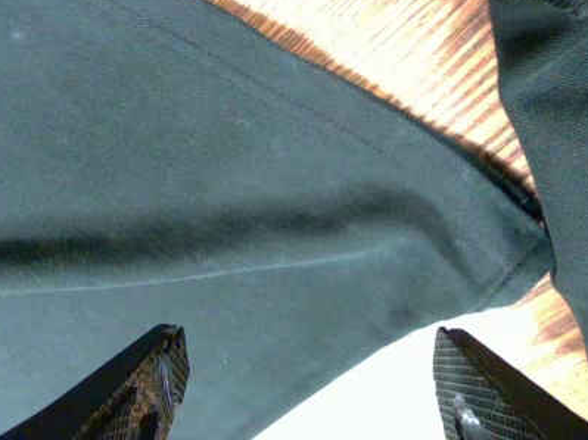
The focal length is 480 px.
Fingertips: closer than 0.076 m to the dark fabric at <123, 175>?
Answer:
no
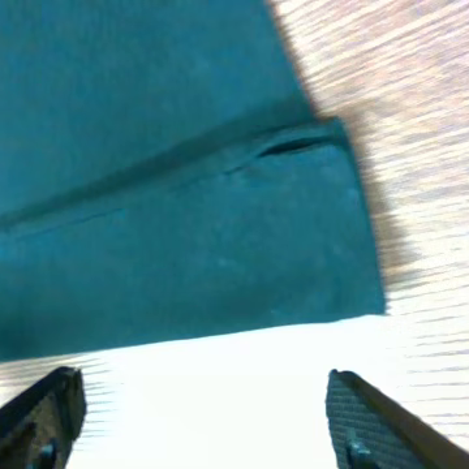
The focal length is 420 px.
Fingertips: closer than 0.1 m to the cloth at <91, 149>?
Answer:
no
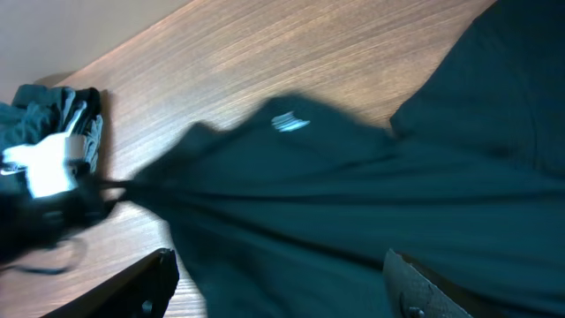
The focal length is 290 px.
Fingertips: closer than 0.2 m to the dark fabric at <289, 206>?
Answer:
no
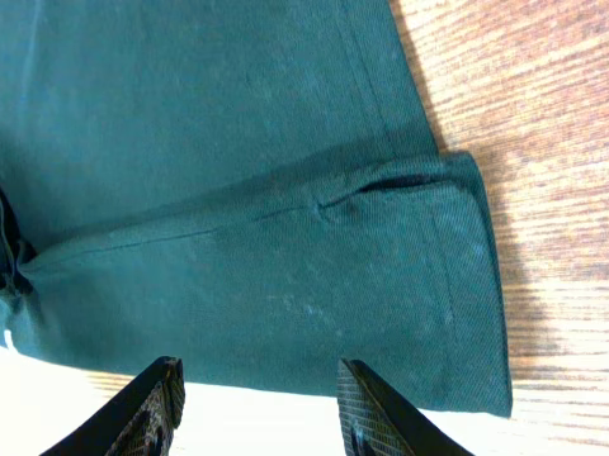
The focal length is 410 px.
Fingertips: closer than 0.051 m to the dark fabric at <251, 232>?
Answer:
no
